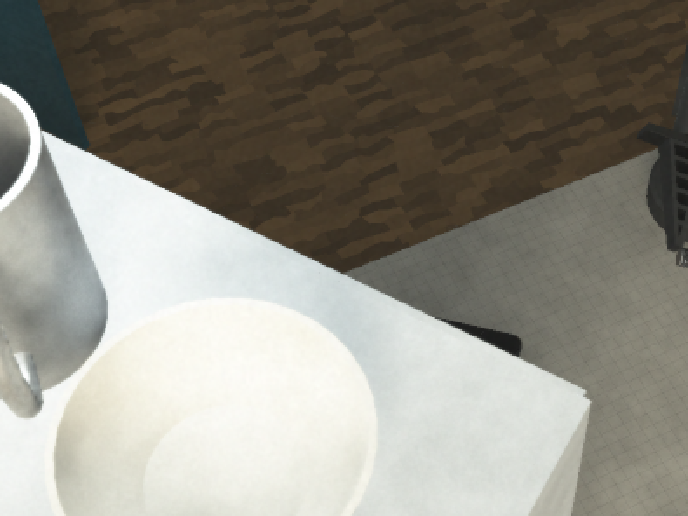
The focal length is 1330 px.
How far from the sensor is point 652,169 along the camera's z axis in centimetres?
136.7

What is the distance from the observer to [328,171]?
2.288m

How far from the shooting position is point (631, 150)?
7.445 feet

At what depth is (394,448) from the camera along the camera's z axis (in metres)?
0.517

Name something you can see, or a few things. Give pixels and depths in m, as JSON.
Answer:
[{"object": "mug", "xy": [9, 251], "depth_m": 0.472}, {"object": "bowl", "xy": [211, 448], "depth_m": 0.519}]

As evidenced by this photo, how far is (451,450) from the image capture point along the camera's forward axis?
1.690 ft
